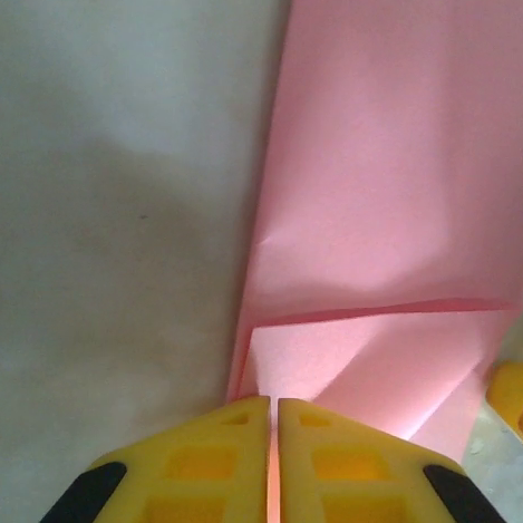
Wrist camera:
Q: left or right of the jaws: the narrow strip @ x=424, y=155
A) left B) right
A: B) right
Q: What's the camera's distance to the narrow strip @ x=424, y=155?
A) 10 centimetres B) 5 centimetres
A: A) 10 centimetres
